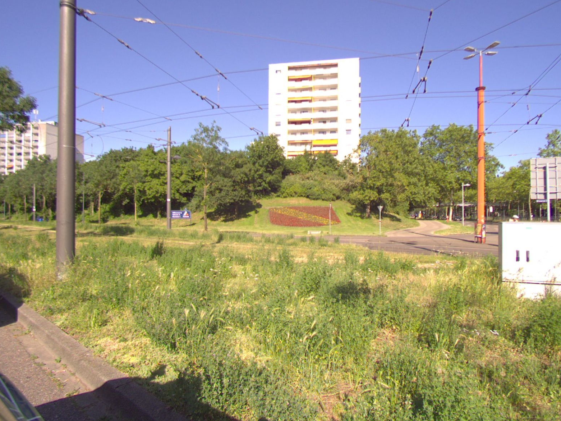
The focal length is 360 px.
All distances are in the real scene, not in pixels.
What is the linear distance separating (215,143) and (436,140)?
62461 mm

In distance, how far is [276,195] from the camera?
54607mm

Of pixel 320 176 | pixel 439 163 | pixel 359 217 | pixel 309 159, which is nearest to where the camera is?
pixel 359 217

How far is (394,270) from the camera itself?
8325mm

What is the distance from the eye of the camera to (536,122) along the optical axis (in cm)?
1442

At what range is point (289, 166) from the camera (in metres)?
58.0

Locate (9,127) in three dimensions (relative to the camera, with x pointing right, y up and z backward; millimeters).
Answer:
(-11425, 3389, -15399)

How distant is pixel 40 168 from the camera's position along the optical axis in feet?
169

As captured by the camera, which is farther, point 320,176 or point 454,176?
point 454,176

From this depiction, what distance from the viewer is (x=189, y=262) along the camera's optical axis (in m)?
8.04

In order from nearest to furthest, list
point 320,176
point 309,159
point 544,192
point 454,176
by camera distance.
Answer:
point 544,192 < point 320,176 < point 309,159 < point 454,176

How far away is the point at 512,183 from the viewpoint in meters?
75.6

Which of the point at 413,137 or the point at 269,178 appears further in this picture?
the point at 413,137

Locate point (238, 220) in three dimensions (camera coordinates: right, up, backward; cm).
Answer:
(-548, -132, -4695)

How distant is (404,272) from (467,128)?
72.8m

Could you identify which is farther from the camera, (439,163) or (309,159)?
(439,163)

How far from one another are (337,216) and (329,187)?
704 centimetres

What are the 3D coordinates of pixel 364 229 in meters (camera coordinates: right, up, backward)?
(10.02, -2.23, -42.69)

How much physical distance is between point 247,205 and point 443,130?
45.2 metres

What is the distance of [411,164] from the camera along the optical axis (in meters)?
71.3

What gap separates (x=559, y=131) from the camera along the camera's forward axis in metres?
52.8

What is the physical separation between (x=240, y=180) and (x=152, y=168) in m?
14.9

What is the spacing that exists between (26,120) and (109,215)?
58174 millimetres
